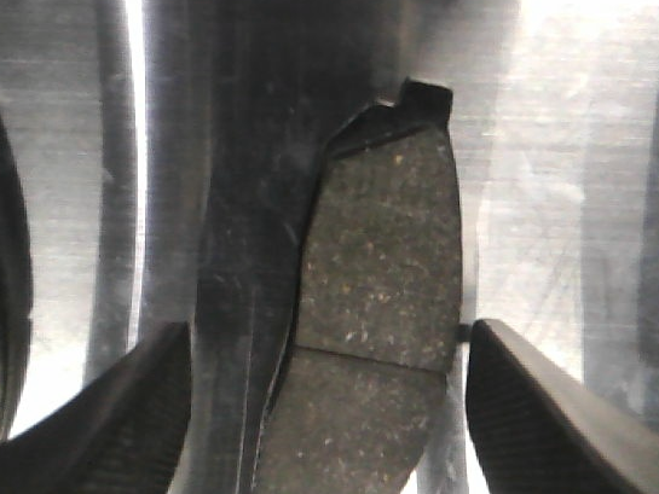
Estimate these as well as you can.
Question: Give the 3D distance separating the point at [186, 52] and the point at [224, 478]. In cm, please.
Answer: Looks like 10.2 cm.

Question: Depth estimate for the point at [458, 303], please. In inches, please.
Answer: It's about 4.9 in away.

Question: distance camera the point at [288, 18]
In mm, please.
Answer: The camera is 120 mm from the point at [288, 18].

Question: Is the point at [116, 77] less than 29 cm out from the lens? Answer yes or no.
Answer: yes

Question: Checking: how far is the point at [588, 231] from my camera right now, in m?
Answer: That's 0.130 m.

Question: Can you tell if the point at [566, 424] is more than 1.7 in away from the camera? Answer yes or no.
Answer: yes

